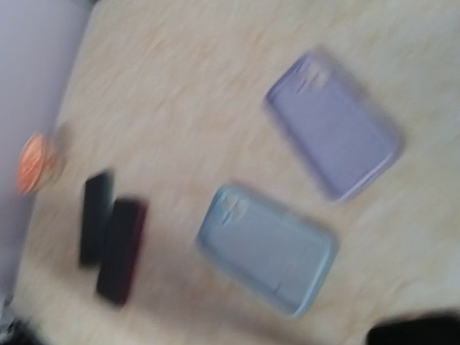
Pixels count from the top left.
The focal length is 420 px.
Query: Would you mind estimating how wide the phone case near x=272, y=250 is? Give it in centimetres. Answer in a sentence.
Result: To grasp the phone case near x=272, y=250, the gripper must open about 8.3 centimetres.
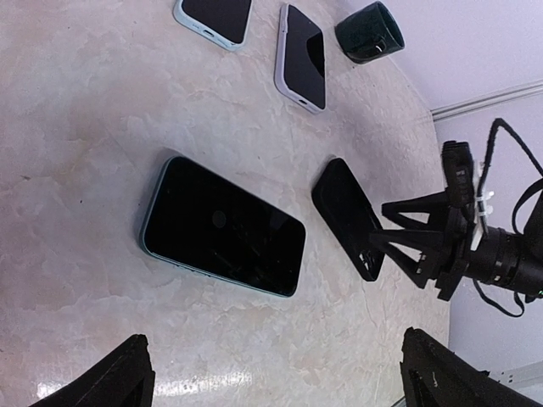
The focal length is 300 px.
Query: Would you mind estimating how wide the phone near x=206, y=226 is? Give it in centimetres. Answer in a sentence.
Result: To grasp the phone near x=206, y=226, the gripper must open about 7.0 centimetres.
